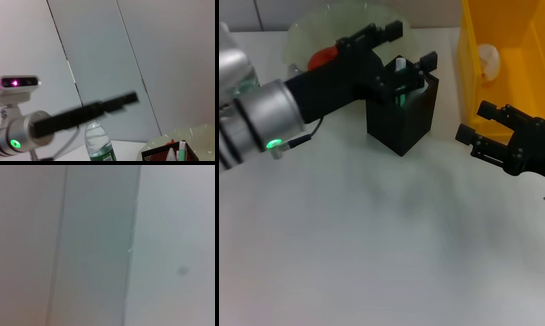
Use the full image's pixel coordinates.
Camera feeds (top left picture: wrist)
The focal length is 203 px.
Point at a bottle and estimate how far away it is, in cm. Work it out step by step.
Position in the image: (97, 142)
Opposite edges: (85, 146), (109, 139)
Size in pixels = sqrt((109 - 85)^2 + (146 - 139)^2) = 25 px
True size: about 5.9 cm
Depth = focal length * true size / size in pixels = 203 * 5.9 / 25 = 47.9 cm
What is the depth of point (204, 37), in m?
0.454
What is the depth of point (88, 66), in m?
0.825
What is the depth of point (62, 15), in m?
0.867
